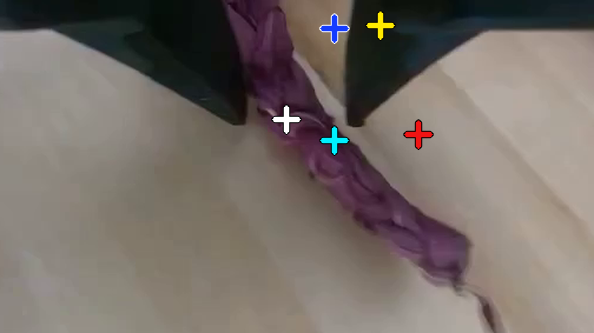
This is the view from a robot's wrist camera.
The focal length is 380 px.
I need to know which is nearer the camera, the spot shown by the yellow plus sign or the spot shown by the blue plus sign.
The spot shown by the yellow plus sign is the nearer one.

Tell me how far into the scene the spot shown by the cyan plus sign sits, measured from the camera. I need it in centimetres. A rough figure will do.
Depth: 10 cm.

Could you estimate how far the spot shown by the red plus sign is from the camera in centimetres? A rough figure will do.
Roughly 12 cm from the viewpoint.

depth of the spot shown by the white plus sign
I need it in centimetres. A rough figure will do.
Depth: 10 cm.

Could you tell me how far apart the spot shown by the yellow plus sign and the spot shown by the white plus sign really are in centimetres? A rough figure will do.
Around 5 cm, point to point.

